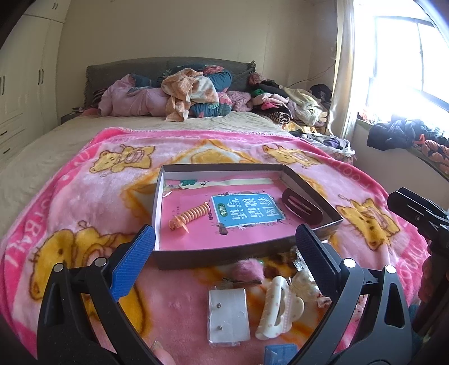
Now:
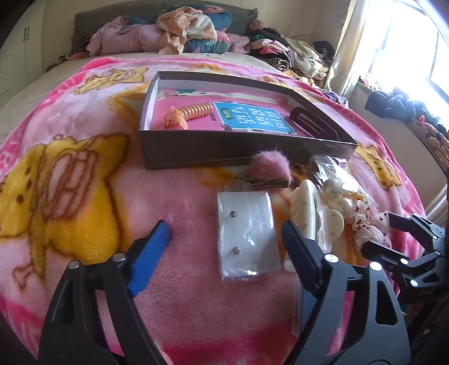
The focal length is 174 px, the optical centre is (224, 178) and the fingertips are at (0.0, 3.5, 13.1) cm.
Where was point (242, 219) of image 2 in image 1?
[224, 309]
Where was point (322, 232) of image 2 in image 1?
[285, 315]
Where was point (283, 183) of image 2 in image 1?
[256, 282]
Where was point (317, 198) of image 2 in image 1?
[285, 289]
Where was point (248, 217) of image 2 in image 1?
[228, 308]
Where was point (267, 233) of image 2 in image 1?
[241, 317]
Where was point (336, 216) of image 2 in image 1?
[299, 303]
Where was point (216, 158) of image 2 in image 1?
[210, 263]
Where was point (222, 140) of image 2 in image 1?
[213, 253]
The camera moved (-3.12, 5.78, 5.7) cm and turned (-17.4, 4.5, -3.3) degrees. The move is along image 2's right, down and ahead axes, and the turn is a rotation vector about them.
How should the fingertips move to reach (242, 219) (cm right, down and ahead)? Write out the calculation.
Same point in image 1: (224, 309)
Lens distortion: large, but it has little effect on this depth
Without the rotation = (224, 309) rotated by (17.4, -4.5, 3.3) degrees = (206, 240)
Shift in x = 206 - 242 = -36 px
Pixels from centre = 206 - 224 = -18 px
Depth = (focal length * move right - pixels from centre * move ahead) / shift = (174 * (-3.12) - (-18) * 5.7) / (-36) = (-542.88 - (-102.6)) / (-36) = -440.28 / (-36) = 12.2 cm
Right of the camera = (x - centre x) * depth / focal length = (242 - 224) * 12.2 / 174 = 1.3 cm
Down from the camera = (y - centre y) * depth / focal length = (219 - 178) * 12.2 / 174 = 2.9 cm
From the fingertips = (right, down, depth) - fingertips = (1.3, 2.9, 12.2) - (0.0, 3.5, 13.1) = (1.3, -0.6, -0.9) cm
Between the fingers? yes
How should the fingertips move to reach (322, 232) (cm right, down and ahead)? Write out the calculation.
Same point in image 1: (285, 315)
Lens distortion: large, but it has little effect on this depth
Without the rotation = (285, 315) rotated by (17.4, -4.5, 3.3) degrees = (256, 245)
Shift in x = 256 - 322 = -66 px
Pixels from centre = 256 - 224 = 32 px
Depth = (focal length * move right - pixels from centre * move ahead) / shift = (174 * (-3.12) - 32 * 5.7) / (-66) = (-542.88 - 182.4) / (-66) = -725.28 / (-66) = 11.0 cm
Right of the camera ~ 7.3 cm
Down from the camera ~ 4.0 cm
From the fingertips = (right, down, depth) - fingertips = (7.3, 4.0, 11.0) - (0.0, 3.5, 13.1) = (7.3, 0.5, -2.1) cm
Between the fingers? no
